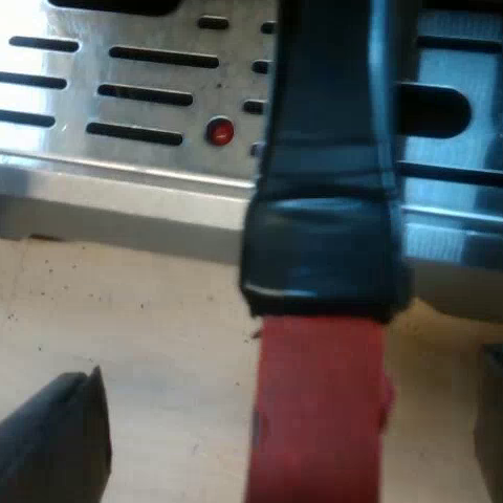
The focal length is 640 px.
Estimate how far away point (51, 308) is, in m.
0.28
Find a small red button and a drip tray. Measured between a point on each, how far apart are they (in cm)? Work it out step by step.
Small red button: pixel (219, 132), depth: about 22.6 cm
Drip tray: pixel (121, 94), depth: about 23.5 cm
Difference in the image plane: about 4.0 cm
Depth difference = 23.5 - 22.6 = 0.9 cm
Distance = sqrt(difference in the image plane^2 + depth difference^2) = sqrt(4.0^2 + 0.9^2) = 4.1 cm
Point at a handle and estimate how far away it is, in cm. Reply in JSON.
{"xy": [328, 157], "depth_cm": 10.5}
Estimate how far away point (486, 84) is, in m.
0.22
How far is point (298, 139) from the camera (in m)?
0.11
